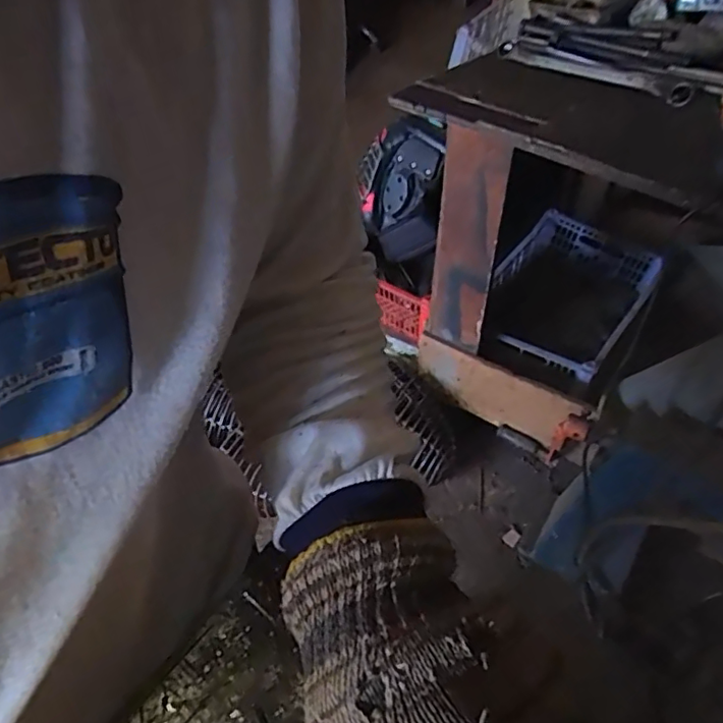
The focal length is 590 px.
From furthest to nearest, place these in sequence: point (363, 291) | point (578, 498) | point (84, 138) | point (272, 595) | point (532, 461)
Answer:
point (532, 461) > point (578, 498) > point (363, 291) > point (272, 595) > point (84, 138)

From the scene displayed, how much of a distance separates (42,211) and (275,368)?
0.18 meters

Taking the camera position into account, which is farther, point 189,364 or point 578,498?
point 578,498

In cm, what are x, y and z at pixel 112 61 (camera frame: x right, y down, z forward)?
(-6.9, -8.4, 16.3)

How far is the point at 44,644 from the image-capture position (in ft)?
0.71

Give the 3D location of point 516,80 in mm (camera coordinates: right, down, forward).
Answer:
(274, -494, 1033)

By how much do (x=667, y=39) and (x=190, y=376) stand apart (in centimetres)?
114.5

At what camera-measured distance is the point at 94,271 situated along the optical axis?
0.585 feet

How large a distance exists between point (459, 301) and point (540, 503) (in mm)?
517

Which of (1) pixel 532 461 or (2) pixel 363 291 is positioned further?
(1) pixel 532 461

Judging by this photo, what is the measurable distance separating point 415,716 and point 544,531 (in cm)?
110.4

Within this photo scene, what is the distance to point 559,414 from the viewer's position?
1.16m

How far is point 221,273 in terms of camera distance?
0.22 m

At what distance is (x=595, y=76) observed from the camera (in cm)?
100.6

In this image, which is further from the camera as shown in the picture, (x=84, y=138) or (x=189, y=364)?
(x=189, y=364)

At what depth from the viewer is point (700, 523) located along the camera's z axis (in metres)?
0.88

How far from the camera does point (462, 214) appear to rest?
1025 millimetres

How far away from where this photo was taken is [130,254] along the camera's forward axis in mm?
188

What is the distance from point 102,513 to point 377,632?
11.7cm

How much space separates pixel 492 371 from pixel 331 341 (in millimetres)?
940

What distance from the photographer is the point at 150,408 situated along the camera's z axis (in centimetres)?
22.6

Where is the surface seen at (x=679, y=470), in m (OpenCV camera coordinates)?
(0.532, 0.183, 0.980)

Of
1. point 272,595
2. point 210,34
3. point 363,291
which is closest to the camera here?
point 210,34
